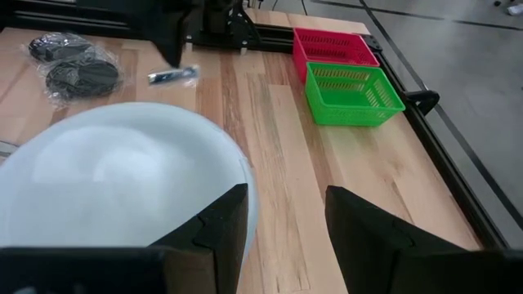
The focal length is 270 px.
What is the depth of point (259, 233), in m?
0.325
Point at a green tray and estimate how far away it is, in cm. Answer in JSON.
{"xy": [353, 98], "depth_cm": 52.8}
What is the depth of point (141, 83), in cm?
43.7
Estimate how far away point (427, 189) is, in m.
0.419
